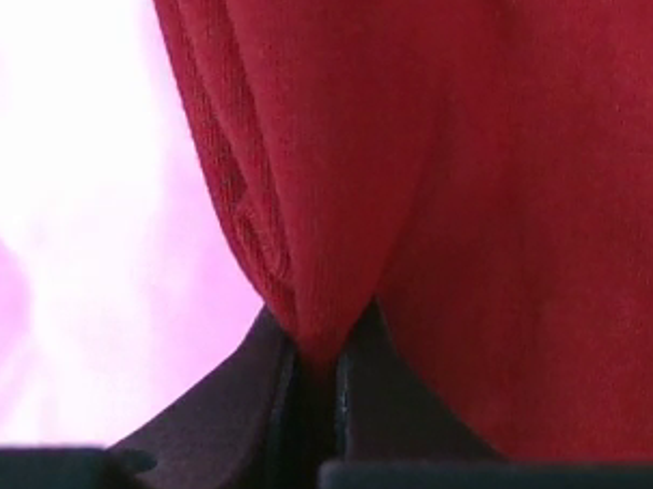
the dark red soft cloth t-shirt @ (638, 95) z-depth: 161mm.
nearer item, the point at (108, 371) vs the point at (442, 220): The point at (442, 220).
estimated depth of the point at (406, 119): 139mm.
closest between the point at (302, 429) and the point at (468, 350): The point at (302, 429).
